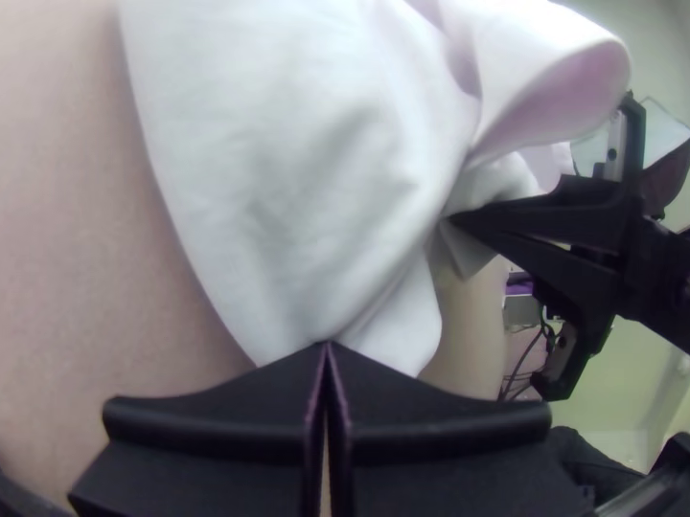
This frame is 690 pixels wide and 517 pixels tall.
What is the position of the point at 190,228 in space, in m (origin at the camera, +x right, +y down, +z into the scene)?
(-0.041, -0.008, 0.081)

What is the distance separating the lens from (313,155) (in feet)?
0.302

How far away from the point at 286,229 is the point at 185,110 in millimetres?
44

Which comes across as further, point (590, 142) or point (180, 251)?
point (590, 142)

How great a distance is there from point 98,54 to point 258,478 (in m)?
0.108

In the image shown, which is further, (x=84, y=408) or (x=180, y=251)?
(x=180, y=251)

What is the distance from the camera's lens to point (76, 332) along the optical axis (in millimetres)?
58

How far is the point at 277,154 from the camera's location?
0.284ft

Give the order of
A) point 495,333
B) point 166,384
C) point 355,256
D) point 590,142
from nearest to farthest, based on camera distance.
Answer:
point 166,384 < point 355,256 < point 495,333 < point 590,142

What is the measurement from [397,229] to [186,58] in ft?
0.274

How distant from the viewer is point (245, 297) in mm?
87

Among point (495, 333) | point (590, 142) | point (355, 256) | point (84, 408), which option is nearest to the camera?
point (84, 408)

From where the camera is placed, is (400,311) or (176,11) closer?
(176,11)

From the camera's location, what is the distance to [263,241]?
0.087 meters

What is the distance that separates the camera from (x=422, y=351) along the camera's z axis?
0.120 metres

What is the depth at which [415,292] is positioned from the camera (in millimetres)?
121

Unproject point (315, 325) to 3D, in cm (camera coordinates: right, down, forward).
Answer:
(-0.8, 2.0, 9.4)

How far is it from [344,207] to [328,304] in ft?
0.094

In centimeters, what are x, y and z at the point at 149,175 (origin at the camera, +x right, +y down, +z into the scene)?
(-5.3, -2.3, 7.7)

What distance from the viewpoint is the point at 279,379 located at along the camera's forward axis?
0.064m

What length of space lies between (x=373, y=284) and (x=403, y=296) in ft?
0.073

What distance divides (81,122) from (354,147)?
80mm

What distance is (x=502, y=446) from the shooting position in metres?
0.038
